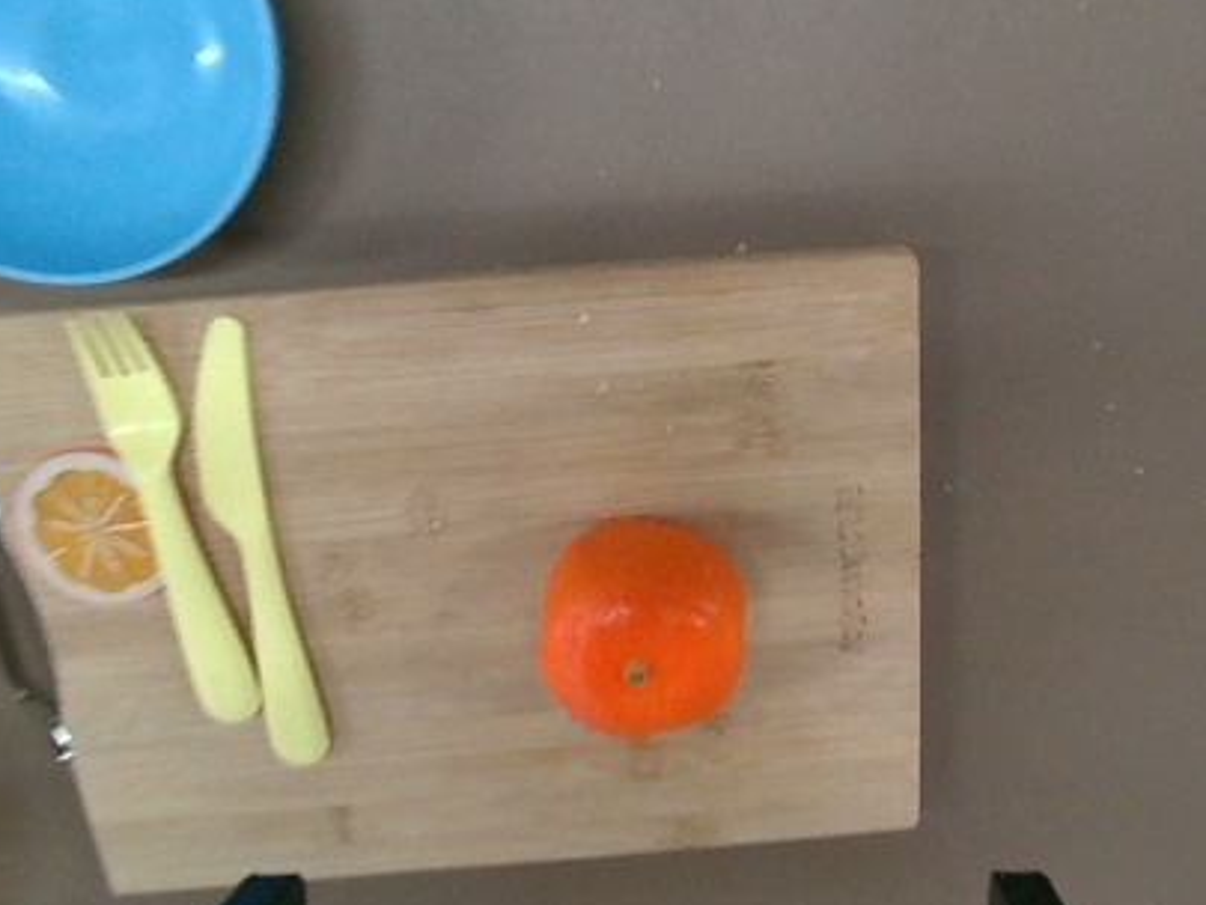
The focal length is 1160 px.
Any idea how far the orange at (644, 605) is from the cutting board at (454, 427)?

They're about 3.8 in apart.

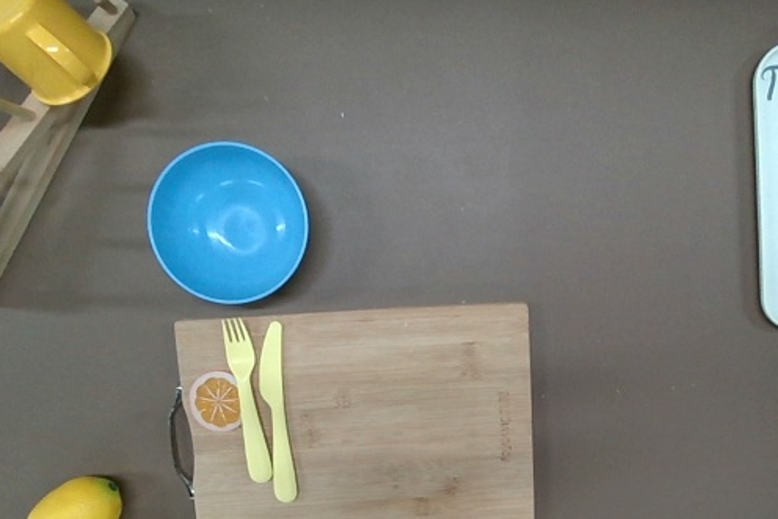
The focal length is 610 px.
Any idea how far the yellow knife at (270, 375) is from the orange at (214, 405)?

They're about 2.4 in apart.

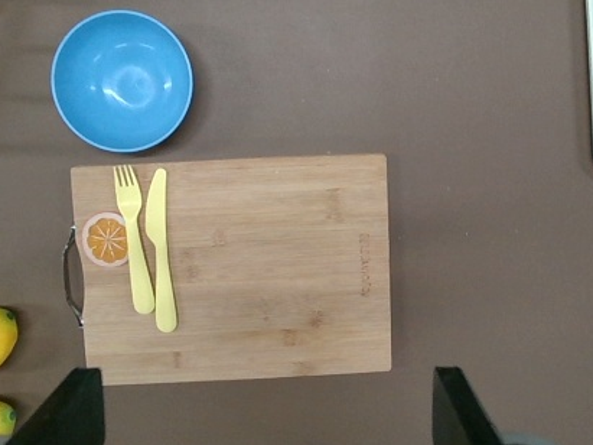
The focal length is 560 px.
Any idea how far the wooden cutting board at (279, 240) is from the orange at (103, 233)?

They're about 7.2 in apart.

